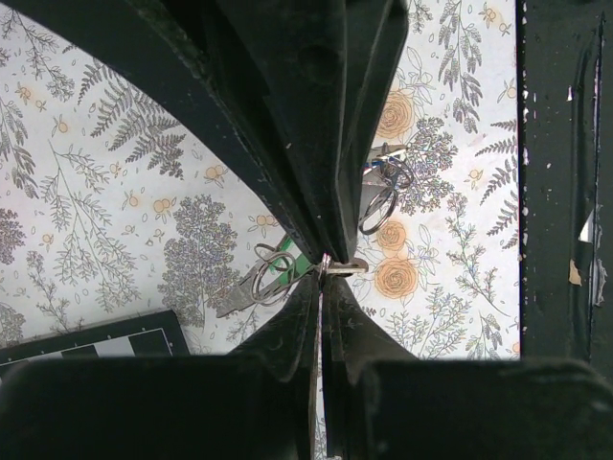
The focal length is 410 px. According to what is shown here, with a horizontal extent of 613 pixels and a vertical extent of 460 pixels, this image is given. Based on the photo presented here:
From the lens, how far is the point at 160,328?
15.51 inches

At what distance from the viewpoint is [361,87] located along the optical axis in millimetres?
106

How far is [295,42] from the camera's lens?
0.070 meters

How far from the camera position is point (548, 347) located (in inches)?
14.83

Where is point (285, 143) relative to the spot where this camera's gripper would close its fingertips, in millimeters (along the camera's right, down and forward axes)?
(-12, -40, -54)

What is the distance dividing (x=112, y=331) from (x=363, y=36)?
38.8 cm

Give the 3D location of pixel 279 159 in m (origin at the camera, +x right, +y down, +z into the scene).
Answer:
(-0.006, -0.017, 0.100)

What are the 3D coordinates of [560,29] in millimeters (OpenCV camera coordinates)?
(206, -163, 319)

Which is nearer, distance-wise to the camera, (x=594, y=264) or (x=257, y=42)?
(x=257, y=42)

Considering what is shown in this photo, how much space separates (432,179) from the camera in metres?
0.357

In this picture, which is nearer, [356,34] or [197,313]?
[356,34]

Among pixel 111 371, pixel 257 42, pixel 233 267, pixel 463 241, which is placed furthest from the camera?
pixel 233 267

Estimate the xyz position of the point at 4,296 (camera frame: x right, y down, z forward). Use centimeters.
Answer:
(-30.1, 6.7, 42.6)

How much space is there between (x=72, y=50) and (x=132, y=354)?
10.94 inches

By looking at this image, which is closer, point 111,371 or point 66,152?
point 111,371

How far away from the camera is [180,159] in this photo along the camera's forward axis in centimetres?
37.7

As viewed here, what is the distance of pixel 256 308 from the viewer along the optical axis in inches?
15.77

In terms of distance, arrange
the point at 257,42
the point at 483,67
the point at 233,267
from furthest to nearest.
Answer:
the point at 233,267 → the point at 483,67 → the point at 257,42

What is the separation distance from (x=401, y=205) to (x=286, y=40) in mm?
309

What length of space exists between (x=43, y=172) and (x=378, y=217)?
1.021 feet

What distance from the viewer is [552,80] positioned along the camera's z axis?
32.8 cm

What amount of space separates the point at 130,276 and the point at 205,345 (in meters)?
0.098

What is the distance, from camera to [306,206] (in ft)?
0.369

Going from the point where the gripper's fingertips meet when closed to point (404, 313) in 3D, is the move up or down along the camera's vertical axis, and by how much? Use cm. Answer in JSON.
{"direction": "down", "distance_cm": 5.9}

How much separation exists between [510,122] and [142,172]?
32.8 cm

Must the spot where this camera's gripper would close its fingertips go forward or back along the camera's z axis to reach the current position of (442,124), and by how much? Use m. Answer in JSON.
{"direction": "forward", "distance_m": 0.198}

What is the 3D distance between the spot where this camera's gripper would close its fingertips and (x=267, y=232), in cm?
23.9
